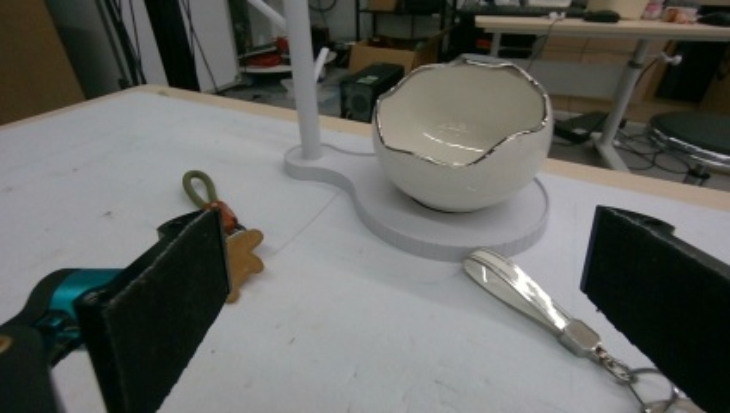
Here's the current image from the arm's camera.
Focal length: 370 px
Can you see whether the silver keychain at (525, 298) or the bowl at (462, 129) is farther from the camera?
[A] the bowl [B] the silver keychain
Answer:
[A]
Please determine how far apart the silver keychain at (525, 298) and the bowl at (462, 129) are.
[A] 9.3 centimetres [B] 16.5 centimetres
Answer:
[B]
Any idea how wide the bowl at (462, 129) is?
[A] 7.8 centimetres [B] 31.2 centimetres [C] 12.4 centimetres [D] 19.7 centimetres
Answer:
[C]
